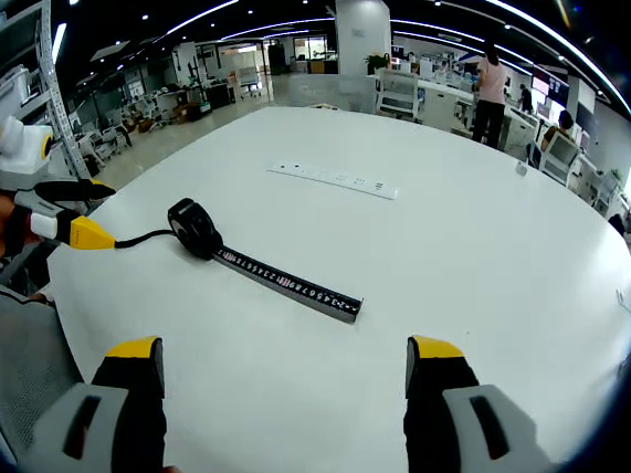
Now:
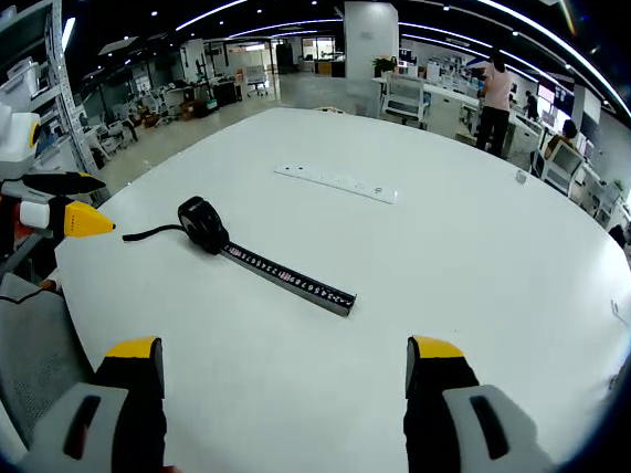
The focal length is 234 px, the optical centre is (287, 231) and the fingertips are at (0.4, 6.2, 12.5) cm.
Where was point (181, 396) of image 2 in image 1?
[179, 398]
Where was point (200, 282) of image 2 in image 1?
[194, 288]
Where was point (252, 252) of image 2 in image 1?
[247, 256]
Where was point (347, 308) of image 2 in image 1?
[354, 314]
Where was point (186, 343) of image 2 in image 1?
[182, 348]
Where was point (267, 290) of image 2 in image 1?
[265, 295]
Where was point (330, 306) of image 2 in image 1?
[335, 313]
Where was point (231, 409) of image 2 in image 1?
[229, 409]
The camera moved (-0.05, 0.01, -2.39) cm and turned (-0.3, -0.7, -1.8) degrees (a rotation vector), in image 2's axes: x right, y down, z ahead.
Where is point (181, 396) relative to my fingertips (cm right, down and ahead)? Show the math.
Same point in image 1: (179, 398)
Lens distortion: too large to triangulate
Estimated depth ≈ 21.2 cm
Right of the camera ≈ -12.9 cm
Down from the camera ≈ 20.2 cm
From the fingertips = (right, down, depth) - fingertips = (-12.9, 20.2, 21.2) - (0.4, 6.2, 12.5) = (-13.3, 14.0, 8.7) cm
Would closing now pinch that exact spot? no
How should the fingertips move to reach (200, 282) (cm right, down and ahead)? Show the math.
Same point in image 1: (194, 288)
Lens distortion: small
With the camera's turn undone = (194, 288) rotated by (0.3, 0.7, 1.8) degrees = (196, 284)
Disparity in x = 196 - 200 = -4 px, too small to triangulate
Estimated depth ≈ 34.3 cm
Right of the camera ≈ -13.6 cm
Down from the camera ≈ 8.0 cm
From the fingertips = (right, down, depth) - fingertips = (-13.6, 8.0, 34.3) - (0.4, 6.2, 12.5) = (-14.0, 1.8, 21.8) cm
Would closing now pinch that exact spot? no
